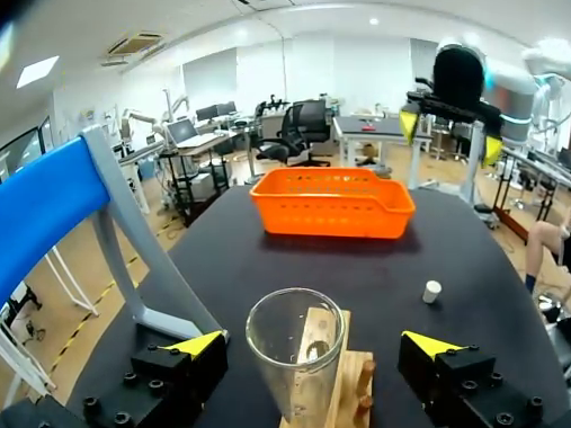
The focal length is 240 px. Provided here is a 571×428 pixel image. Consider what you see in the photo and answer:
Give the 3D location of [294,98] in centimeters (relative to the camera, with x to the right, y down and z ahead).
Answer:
(13.6, -250.1, 473.5)

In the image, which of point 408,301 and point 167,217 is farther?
point 167,217

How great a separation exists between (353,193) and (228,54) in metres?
5.865

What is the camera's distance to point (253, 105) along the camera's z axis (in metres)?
5.109

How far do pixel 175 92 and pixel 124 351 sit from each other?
21.561ft

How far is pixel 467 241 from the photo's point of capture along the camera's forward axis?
0.371m

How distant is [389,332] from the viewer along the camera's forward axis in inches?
9.41

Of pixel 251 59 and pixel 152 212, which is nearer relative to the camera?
pixel 152 212

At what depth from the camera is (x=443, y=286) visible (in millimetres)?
286

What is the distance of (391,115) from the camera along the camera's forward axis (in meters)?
4.326

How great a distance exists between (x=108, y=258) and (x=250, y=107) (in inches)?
219.28

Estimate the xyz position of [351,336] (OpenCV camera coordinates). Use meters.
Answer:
(0.076, 0.142, 0.245)

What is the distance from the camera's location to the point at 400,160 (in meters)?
3.508

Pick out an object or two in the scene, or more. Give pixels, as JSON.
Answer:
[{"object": "glass tube", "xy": [296, 360]}]

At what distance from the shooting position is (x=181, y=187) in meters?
2.379

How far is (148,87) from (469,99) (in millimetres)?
6155

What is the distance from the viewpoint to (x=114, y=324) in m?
0.283

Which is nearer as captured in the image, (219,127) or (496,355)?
(496,355)
